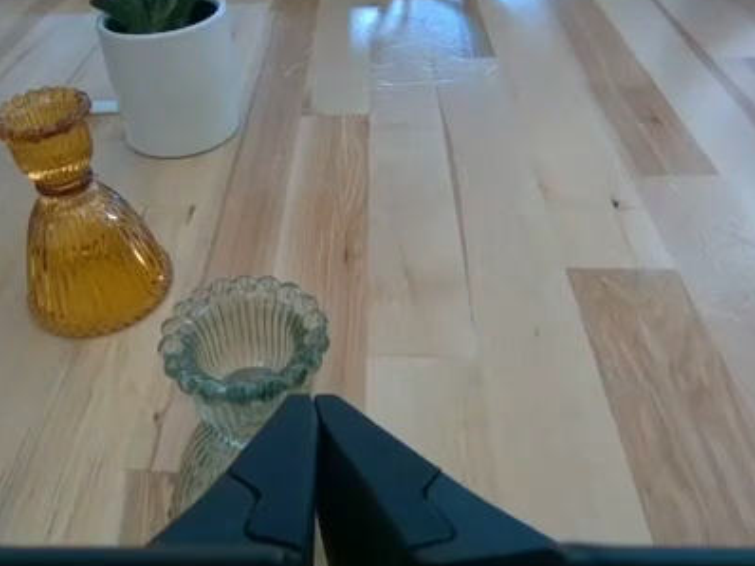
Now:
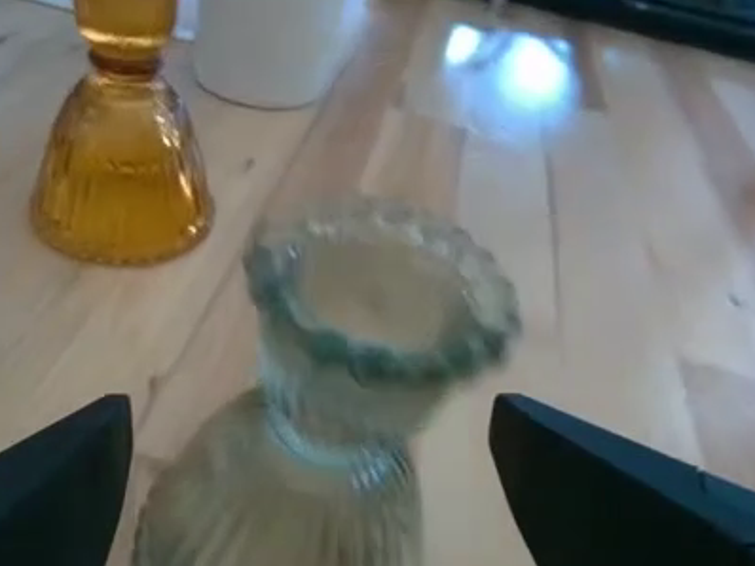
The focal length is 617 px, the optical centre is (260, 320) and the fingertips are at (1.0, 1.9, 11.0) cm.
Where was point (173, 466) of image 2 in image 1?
[178, 475]
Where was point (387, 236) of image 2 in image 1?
[245, 299]
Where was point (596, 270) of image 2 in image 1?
[495, 213]
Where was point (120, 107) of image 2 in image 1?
[70, 214]
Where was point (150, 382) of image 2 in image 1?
[154, 418]
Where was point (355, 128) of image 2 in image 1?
[273, 147]
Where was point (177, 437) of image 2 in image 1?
[182, 453]
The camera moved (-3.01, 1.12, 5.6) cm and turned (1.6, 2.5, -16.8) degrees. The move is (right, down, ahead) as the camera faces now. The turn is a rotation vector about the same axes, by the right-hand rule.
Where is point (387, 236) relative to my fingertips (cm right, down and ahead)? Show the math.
Match in image 1: (245, 299)
Lens distortion: small
With the camera's turn undone = (245, 299) rotated by (-1.6, -2.5, 16.8) degrees = (223, 309)
Shift in x = 223 − 387 = -164 px
Pixels from centre = 223 − 260 = -37 px
Depth = (focal length × move right − pixels from centre × move ahead) ÷ shift = (617 × (-3.01) − (-37) × 5.6) ÷ (-164) = (-1857.17 − (-207.2)) ÷ (-164) = -1649.97 ÷ (-164) = 10.1 cm
Right of the camera = (x − centre x) × depth ÷ focal length = (387 − 260) × 10.1 ÷ 617 = 2.1 cm
Down from the camera = (y − centre y) × depth ÷ focal length = (236 − 320) × 10.1 ÷ 617 = -1.4 cm
From the fingertips = (right, down, depth) − fingertips = (2.1, -1.4, 10.1) − (1.0, 1.9, 11.0) = (1.1, -3.3, -0.9) cm
Between the fingers? no
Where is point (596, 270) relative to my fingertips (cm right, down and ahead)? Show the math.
Match in image 1: (495, 213)
Lens distortion: small
With the camera's turn undone = (495, 213) rotated by (-1.6, -2.5, 16.8) degrees = (482, 299)
Shift in x = 482 − 596 = -114 px
Pixels from centre = 482 − 260 = 222 px
Depth = (focal length × move right − pixels from centre × move ahead) ÷ shift = (617 × (-3.01) − 222 × 5.6) ÷ (-114) = (-1857.17 − 1243.2) ÷ (-114) = -3100.37 ÷ (-114) = 27.2 cm
Right of the camera ≈ 15.0 cm
Down from the camera ≈ -2.2 cm
From the fingertips = (right, down, depth) − fingertips = (15.0, -2.2, 27.2) − (1.0, 1.9, 11.0) = (14.0, -4.1, 16.2) cm
Between the fingers? no
